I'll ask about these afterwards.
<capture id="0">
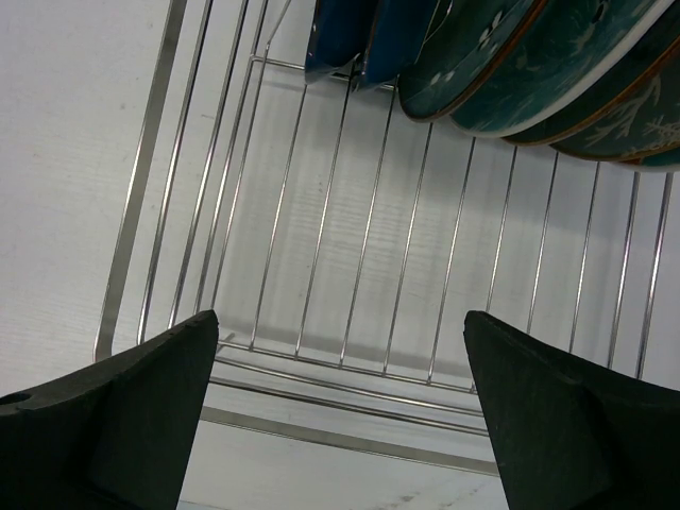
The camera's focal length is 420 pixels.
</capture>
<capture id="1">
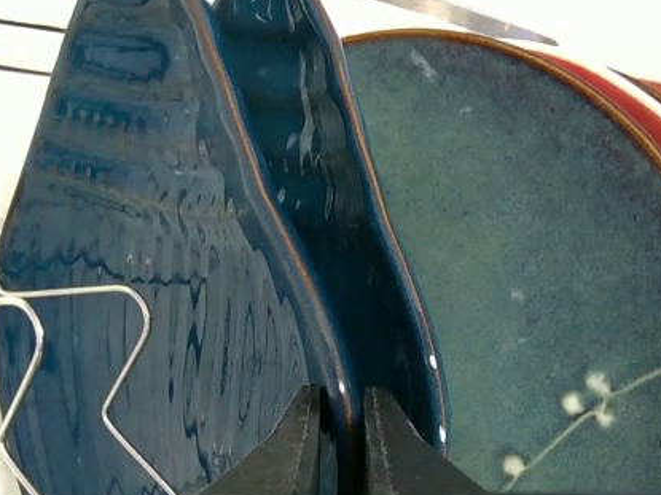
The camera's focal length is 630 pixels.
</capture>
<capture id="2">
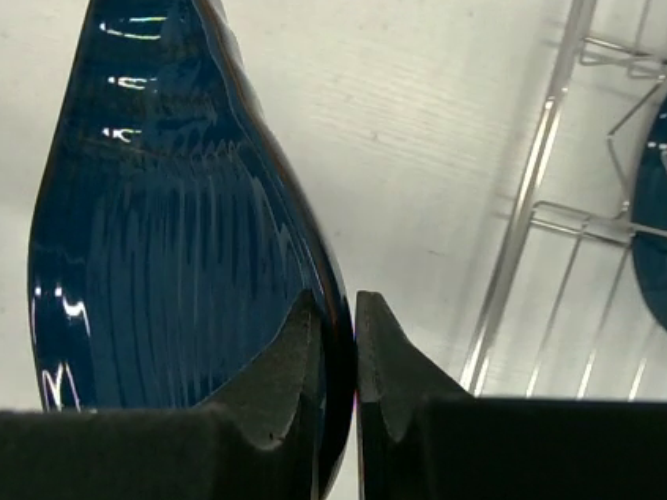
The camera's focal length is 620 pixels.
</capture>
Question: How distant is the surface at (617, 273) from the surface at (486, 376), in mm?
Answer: I get 103 mm.

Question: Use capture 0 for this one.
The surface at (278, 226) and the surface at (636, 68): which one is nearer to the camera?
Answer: The surface at (636, 68) is the nearer one.

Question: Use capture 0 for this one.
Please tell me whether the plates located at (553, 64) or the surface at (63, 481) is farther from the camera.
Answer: The plates located at (553, 64) is the more distant one.

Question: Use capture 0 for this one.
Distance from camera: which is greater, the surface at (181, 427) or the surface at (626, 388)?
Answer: Looks like the surface at (181, 427).

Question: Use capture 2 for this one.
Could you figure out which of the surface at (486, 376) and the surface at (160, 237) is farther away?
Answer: That's the surface at (486, 376).

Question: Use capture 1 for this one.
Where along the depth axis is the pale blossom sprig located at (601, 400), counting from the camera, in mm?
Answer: About 171 mm.

